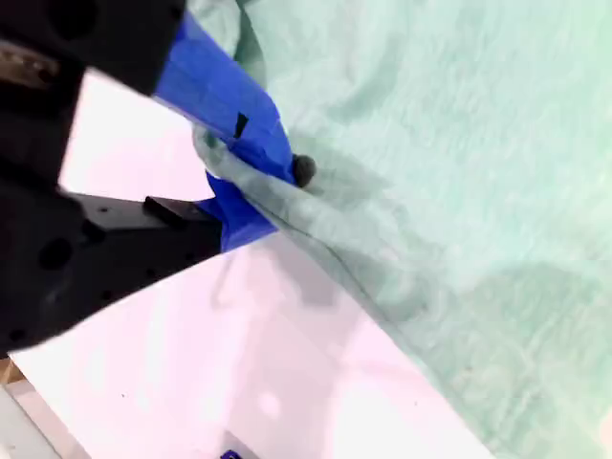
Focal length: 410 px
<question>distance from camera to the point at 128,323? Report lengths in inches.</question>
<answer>8.5 inches</answer>
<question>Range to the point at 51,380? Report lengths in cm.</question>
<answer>25.3 centimeters</answer>
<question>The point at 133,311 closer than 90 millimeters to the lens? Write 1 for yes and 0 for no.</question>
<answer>0</answer>
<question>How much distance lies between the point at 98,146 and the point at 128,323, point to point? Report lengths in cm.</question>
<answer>10.9 centimeters</answer>
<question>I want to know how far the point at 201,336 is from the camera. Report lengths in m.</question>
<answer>0.186 meters</answer>
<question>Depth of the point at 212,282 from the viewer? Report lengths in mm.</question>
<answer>184 millimeters</answer>
